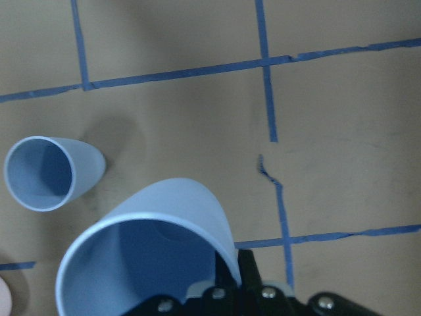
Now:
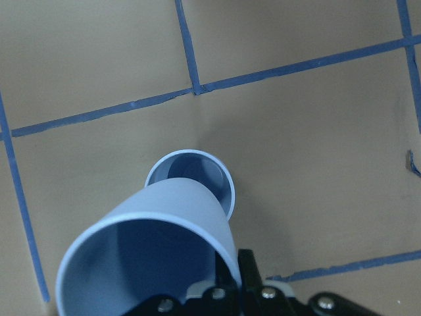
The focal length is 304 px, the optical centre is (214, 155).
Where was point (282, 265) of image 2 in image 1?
hidden
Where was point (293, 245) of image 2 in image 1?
hidden
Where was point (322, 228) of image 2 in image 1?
hidden
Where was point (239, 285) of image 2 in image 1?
on the gripper
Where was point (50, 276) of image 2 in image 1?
out of view
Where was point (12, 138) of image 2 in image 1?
out of view
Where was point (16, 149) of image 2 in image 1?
out of view
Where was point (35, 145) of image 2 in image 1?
out of view
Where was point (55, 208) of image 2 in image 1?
out of view
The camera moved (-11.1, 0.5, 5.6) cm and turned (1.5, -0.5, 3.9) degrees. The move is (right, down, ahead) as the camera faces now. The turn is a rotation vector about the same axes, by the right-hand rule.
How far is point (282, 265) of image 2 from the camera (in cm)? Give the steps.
In image 1: hidden, so can't triangulate
Depth ≈ 36.0 cm
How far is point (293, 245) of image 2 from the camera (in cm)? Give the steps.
In image 1: hidden, so can't triangulate
Depth ≈ 35.8 cm
